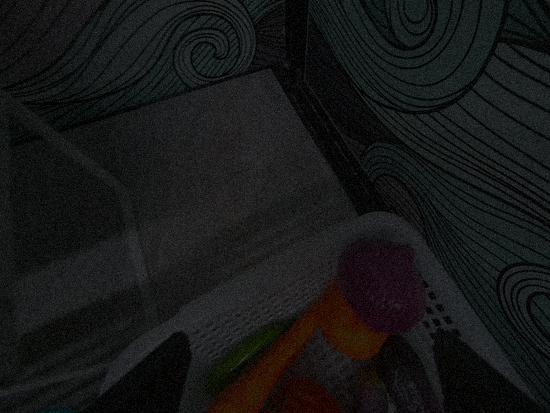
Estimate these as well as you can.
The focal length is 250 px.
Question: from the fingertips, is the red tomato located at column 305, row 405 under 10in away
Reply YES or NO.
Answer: YES

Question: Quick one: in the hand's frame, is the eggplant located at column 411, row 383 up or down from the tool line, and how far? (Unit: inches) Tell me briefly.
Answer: Looks like 5.8in down.

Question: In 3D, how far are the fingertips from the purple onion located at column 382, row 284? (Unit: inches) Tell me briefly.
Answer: I estimate 4.0in.

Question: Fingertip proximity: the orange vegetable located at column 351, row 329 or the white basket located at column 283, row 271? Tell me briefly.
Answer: The white basket — that one's closer.

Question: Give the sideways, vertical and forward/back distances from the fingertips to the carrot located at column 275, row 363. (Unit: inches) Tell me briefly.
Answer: The fingertips need to go 1.1in to the left, 5.4in down and 3.1in forward.

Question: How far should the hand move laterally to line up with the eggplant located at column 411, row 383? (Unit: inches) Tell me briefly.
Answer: 3.7in to the right, approximately.

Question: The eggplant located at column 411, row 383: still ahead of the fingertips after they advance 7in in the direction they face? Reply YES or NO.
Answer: NO

